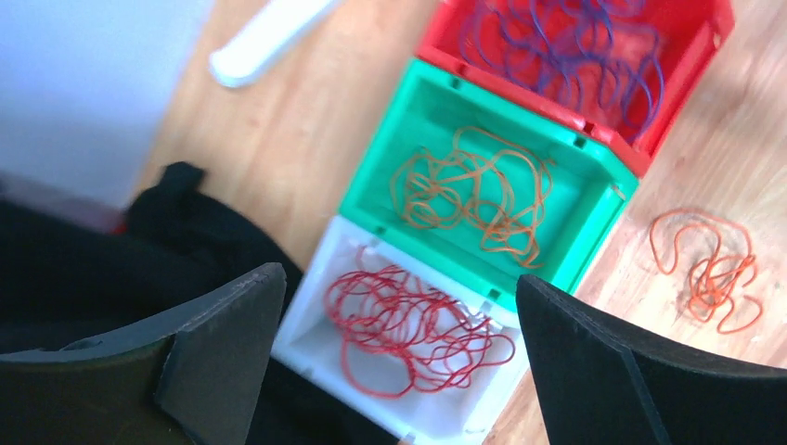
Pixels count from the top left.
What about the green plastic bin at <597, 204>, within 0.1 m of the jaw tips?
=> No
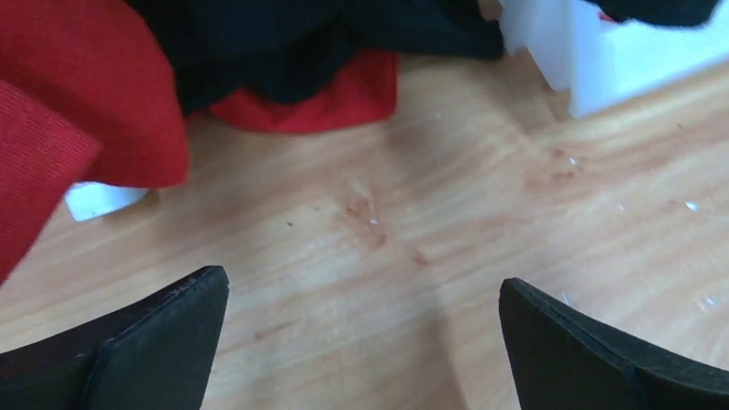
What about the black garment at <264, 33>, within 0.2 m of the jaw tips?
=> Yes
